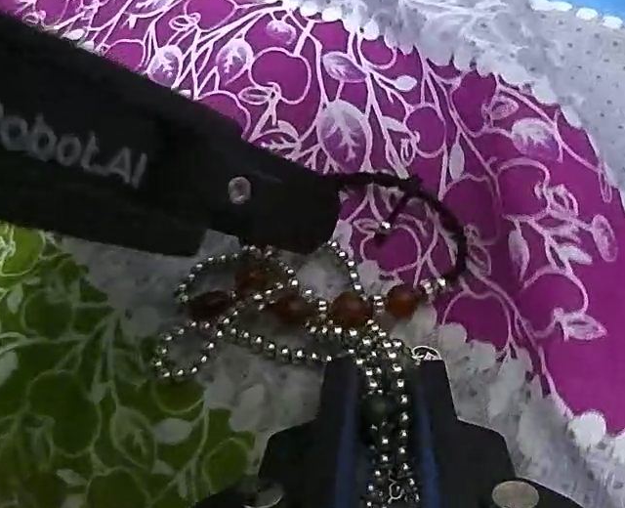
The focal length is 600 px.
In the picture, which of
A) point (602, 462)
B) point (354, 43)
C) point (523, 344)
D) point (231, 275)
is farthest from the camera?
point (354, 43)

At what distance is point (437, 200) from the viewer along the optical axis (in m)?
0.146

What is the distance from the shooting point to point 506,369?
12.2 cm

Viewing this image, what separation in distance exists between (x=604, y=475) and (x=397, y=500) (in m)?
0.041

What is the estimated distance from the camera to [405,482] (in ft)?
0.372

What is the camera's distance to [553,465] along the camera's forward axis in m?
0.103

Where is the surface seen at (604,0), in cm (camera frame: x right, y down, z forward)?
(9.1, -8.0, 16.1)

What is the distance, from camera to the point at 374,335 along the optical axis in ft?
0.435

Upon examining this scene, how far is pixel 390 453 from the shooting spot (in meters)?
0.116

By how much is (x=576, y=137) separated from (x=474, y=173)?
27 mm

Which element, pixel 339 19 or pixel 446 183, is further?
pixel 339 19

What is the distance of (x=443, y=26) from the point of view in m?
0.151

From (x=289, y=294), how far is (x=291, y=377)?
20mm

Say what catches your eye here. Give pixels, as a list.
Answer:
- silver ball-chain necklace (267, 351)
- dark cord (458, 236)

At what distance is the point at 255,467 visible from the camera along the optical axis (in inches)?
4.75

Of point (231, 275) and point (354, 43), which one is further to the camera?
point (354, 43)

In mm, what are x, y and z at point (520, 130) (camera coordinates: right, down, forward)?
(47, -28, 129)

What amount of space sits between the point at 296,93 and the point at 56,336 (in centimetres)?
9.5
